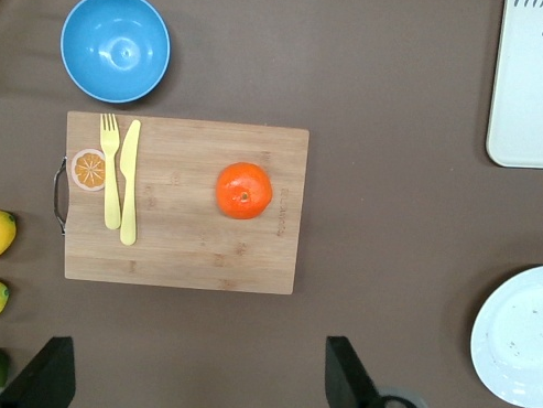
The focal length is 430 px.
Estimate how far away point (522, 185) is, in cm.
61.3
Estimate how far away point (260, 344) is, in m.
0.64
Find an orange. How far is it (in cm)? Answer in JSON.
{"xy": [242, 188], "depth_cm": 53.7}
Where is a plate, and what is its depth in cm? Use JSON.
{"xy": [524, 331], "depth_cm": 63.7}
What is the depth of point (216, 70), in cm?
58.3
